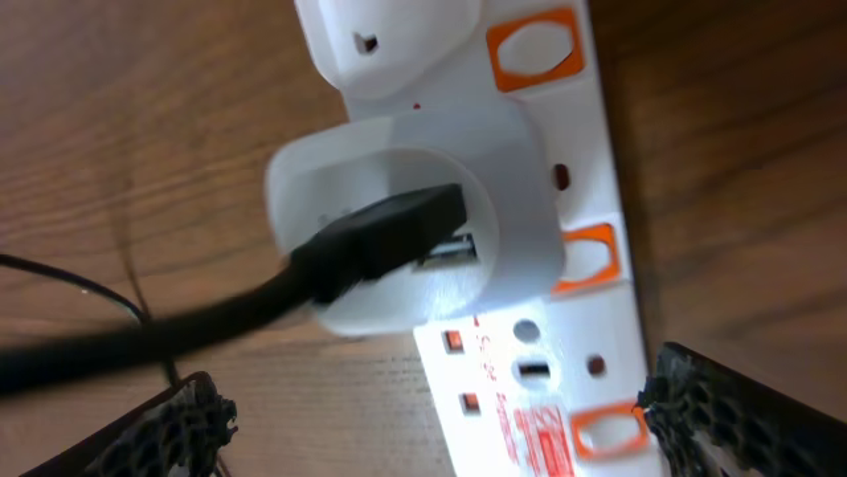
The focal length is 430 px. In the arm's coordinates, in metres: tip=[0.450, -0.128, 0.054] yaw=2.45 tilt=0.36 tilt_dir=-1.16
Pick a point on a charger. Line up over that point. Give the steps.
Charger: pixel (469, 146)
Going straight down, the gripper lands at: (459, 323)
Gap right in the image ≈ 0.009 m
Gap up in the image ≈ 0.054 m
Image right, in the arm's axes = (cos(yaw), sin(yaw)) = (cos(2.45), sin(2.45)) = (-0.770, 0.638)
Image up, in the arm's axes = (-sin(yaw), cos(yaw)) = (-0.638, -0.770)
Move = gap right × image right + gap up × image up = 0.009 × (-0.770, 0.638) + 0.054 × (-0.638, -0.770) = (-0.041, -0.036) m
Goal = tip + move = (0.450, -0.128) + (-0.041, -0.036) = (0.409, -0.164) m
Length of the move = √((-0.041)² + (-0.036)²) = 0.055 m
Lined up before the move (within 0.02 m)? 0.055 ≥ 0.02, so no
